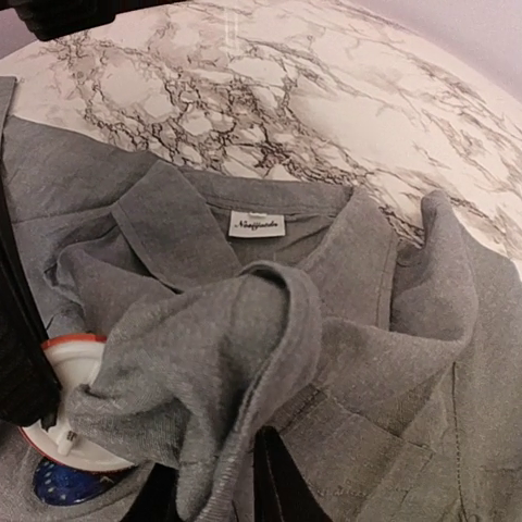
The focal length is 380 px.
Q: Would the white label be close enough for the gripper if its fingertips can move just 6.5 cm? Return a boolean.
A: False
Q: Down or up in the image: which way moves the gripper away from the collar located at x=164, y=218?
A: Down
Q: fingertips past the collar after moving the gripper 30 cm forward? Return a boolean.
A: True
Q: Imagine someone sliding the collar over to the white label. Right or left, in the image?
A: Right
